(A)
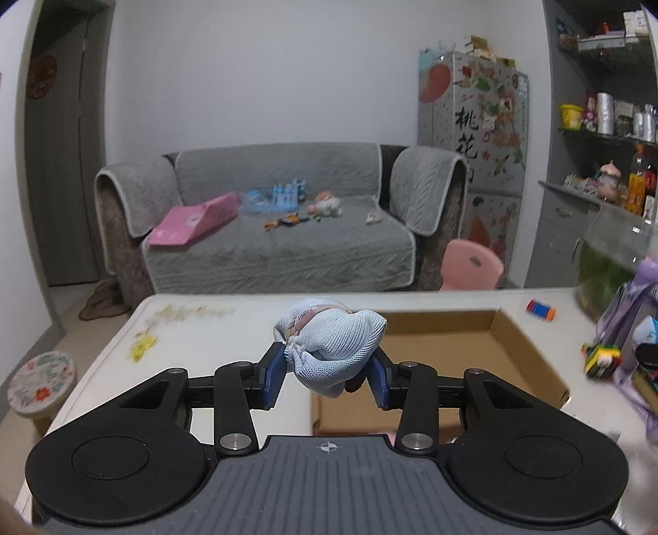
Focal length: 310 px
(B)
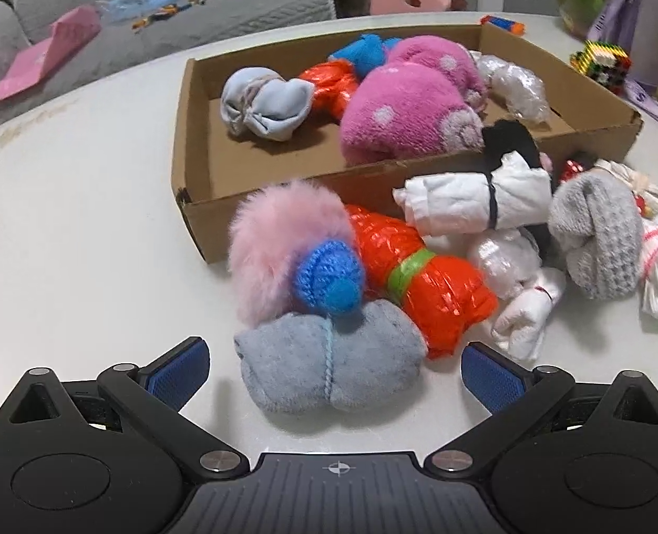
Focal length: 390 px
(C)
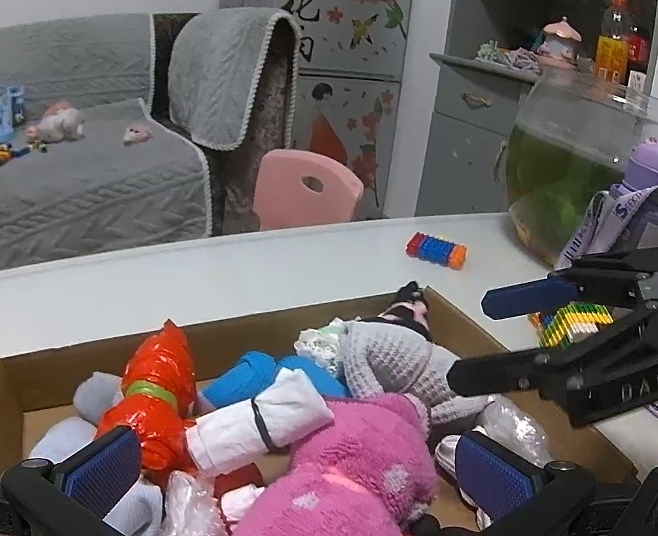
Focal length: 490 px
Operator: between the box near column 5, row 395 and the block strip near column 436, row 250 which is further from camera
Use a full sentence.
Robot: Checking the box near column 5, row 395 against the block strip near column 436, row 250, the farther from the camera turns out to be the block strip.
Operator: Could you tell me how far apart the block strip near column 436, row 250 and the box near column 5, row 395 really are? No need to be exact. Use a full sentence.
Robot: The box near column 5, row 395 lies at a distance from the block strip near column 436, row 250 of about 0.5 metres.
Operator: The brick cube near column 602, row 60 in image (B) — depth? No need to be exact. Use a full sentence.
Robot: The distance from the camera to the brick cube near column 602, row 60 in image (B) is 0.3 metres.
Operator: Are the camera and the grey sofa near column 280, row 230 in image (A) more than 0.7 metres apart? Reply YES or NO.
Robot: YES
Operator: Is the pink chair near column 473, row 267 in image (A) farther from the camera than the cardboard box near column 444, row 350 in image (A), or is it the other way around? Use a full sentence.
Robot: Seen from the camera, of the pink chair near column 473, row 267 in image (A) and the cardboard box near column 444, row 350 in image (A) the further one is the pink chair.
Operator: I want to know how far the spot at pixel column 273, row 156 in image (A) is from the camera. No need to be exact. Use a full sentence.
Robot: The distance from the camera to the spot at pixel column 273, row 156 in image (A) comes out to 1.6 metres.
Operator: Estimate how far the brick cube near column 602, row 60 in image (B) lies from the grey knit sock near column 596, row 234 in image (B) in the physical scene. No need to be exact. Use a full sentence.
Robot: The grey knit sock near column 596, row 234 in image (B) and the brick cube near column 602, row 60 in image (B) are 0.3 metres apart.
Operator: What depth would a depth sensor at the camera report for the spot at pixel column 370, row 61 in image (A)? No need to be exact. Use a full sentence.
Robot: The z-distance from the camera to the spot at pixel column 370, row 61 in image (A) is 1.5 metres.
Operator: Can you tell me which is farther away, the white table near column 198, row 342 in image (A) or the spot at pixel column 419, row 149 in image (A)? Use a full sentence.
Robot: Looking at the white table near column 198, row 342 in image (A) and the spot at pixel column 419, row 149 in image (A), the one further back is the spot at pixel column 419, row 149 in image (A).
